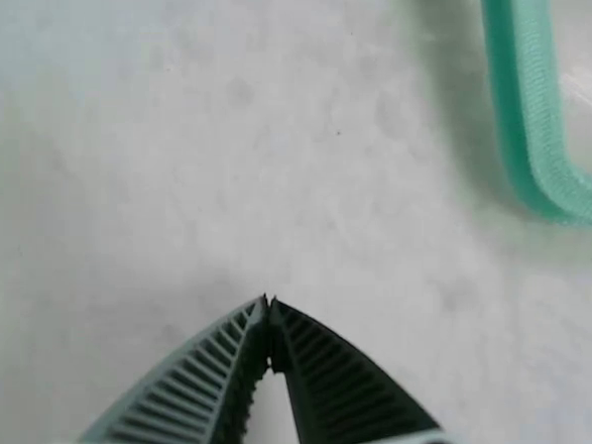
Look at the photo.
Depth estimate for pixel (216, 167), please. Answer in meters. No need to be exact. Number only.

0.17

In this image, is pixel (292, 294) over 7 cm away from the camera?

yep

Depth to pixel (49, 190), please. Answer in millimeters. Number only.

175

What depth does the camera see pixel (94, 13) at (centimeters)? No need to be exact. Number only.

18

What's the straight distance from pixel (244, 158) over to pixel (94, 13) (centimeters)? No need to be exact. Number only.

8

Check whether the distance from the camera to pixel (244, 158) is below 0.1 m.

nope

